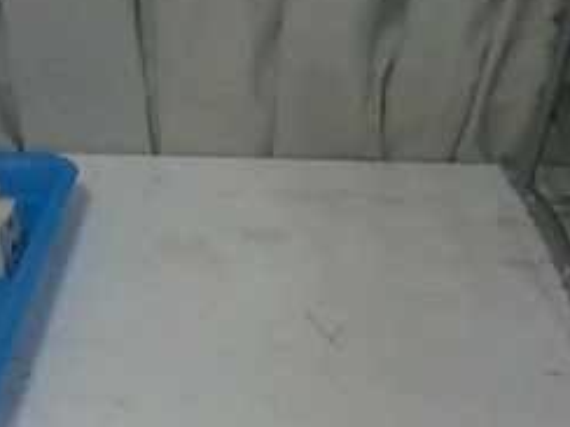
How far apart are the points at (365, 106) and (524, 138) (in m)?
0.123
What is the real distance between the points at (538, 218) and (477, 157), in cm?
11.3
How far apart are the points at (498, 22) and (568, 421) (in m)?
0.304
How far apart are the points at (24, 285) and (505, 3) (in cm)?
38.8
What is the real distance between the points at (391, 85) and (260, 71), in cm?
10.0
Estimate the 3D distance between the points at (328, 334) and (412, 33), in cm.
24.8
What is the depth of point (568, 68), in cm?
62.7
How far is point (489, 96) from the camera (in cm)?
69.9
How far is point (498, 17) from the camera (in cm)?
64.9
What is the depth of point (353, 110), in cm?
70.3
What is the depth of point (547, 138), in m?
0.666
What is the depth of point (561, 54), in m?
0.622
